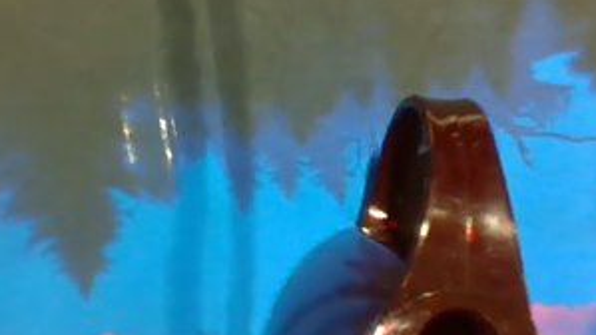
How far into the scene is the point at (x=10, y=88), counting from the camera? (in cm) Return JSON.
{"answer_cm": 42.1}

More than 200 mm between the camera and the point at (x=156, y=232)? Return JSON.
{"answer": true}

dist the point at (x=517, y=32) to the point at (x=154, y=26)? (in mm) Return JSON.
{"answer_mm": 177}

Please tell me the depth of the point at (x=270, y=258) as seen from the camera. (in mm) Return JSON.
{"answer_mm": 428}

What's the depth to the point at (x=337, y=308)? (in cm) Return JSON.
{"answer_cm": 39.3}

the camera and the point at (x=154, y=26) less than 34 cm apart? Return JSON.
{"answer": false}

